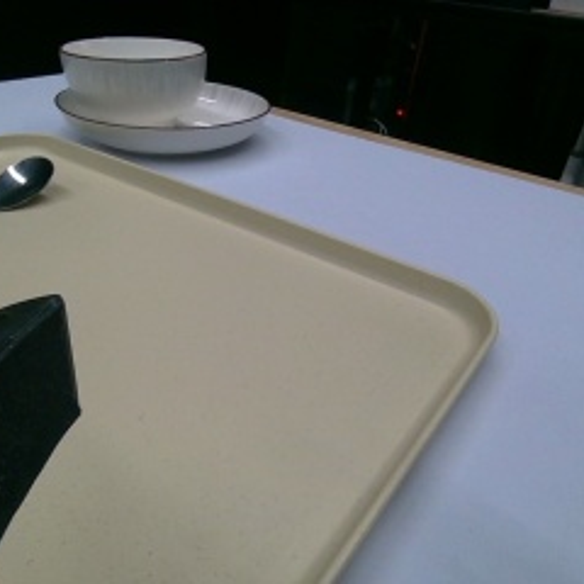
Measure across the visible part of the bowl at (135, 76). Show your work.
Physical span ≈ 10.3 cm
Edge pixels: (66, 80), (203, 80)
Span in pixels = 203 - 66 = 137 px
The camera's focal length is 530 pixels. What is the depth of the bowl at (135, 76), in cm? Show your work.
Distance = focal length * physical span / span in pixels = 530 * 10.3 / 137 = 39.8 cm
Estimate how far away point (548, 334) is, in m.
0.249
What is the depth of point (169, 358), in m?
0.213
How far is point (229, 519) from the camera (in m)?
0.157
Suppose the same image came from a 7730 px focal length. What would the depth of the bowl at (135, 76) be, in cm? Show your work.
Distance = focal length * physical span / span in pixels = 7730 * 10.3 / 137 = 581.2 cm
